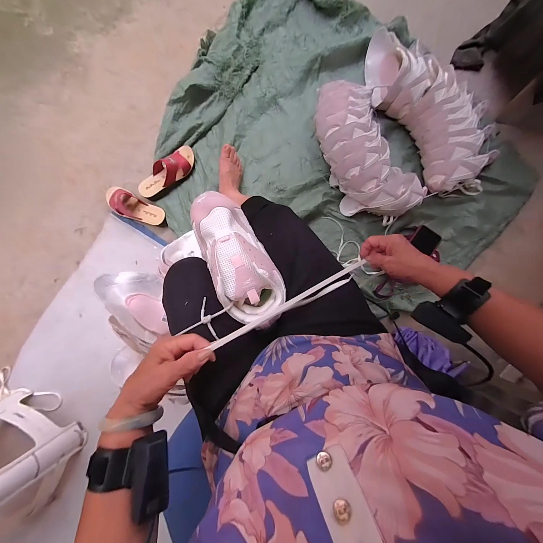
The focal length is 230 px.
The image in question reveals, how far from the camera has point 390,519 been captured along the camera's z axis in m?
0.153

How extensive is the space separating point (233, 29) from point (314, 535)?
1.222 metres

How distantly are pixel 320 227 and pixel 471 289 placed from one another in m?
0.530

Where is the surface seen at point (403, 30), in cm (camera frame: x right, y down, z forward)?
(44.4, -80.9, 77.2)

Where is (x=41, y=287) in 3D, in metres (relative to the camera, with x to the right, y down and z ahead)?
(-0.789, 0.056, 0.788)

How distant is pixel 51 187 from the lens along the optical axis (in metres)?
0.792

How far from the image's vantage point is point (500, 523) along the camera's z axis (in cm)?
12.6

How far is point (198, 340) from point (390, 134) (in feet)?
2.949

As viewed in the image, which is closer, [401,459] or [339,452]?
[401,459]

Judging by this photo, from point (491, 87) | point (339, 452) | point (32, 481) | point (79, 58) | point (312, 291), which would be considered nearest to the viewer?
point (339, 452)

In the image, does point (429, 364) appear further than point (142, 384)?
Yes

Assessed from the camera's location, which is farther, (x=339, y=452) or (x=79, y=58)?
(x=79, y=58)

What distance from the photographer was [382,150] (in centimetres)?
67.1

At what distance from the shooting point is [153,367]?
0.272m

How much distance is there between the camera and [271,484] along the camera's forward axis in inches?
7.43

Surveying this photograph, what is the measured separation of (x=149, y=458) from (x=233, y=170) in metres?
0.713

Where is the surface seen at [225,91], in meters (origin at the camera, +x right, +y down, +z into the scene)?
(-0.160, -0.626, 0.802)

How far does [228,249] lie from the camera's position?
0.389m

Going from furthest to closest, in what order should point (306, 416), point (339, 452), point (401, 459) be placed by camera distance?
1. point (306, 416)
2. point (339, 452)
3. point (401, 459)

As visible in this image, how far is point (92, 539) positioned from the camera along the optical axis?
223 mm

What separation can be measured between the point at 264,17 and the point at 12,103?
95.4 centimetres

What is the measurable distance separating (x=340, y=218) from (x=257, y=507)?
28.61 inches

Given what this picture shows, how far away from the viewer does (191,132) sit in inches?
31.48
